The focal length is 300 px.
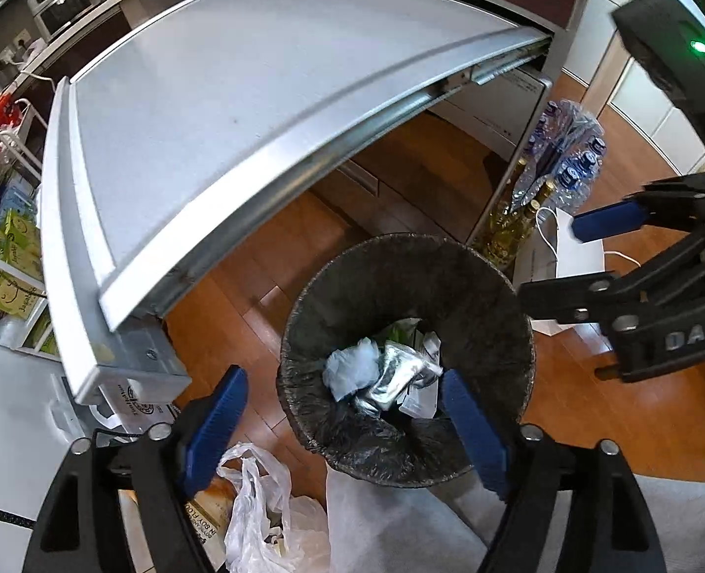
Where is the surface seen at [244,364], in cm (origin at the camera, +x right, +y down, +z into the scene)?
(-29.9, 21.5, 78.4)

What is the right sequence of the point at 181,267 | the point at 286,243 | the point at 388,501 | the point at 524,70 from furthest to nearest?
the point at 286,243
the point at 388,501
the point at 524,70
the point at 181,267

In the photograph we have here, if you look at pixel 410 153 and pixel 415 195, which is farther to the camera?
pixel 415 195

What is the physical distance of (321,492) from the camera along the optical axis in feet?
2.157

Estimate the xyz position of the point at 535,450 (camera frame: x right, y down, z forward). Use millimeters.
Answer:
(49, 43, 61)

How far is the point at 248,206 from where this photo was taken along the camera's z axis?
11.4cm

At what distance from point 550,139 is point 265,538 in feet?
3.879

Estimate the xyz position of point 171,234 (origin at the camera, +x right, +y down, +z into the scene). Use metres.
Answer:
(-0.064, -0.019, 0.093)

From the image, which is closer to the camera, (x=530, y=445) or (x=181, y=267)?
(x=530, y=445)

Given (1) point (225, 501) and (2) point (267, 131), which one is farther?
(1) point (225, 501)

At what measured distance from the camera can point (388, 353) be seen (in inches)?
16.11

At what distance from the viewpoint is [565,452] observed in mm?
62

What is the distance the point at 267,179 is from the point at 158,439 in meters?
0.090

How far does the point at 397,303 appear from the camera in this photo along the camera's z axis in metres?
0.437

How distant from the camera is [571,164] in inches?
25.92

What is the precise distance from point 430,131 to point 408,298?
240mm

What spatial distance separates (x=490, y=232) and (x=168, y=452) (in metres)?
0.870

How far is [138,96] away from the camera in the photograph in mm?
151

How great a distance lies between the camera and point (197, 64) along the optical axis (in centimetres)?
15.5

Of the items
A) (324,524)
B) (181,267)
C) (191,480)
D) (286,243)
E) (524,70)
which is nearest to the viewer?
(191,480)

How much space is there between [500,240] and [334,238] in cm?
48.0

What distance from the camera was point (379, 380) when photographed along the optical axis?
0.396 metres

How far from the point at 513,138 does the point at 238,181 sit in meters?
0.307
